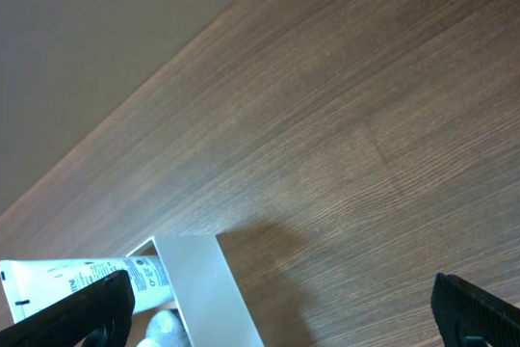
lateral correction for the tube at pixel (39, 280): Left
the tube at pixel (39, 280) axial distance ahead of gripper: 111 mm
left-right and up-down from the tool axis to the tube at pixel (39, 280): 196 mm to the left / 106 mm down
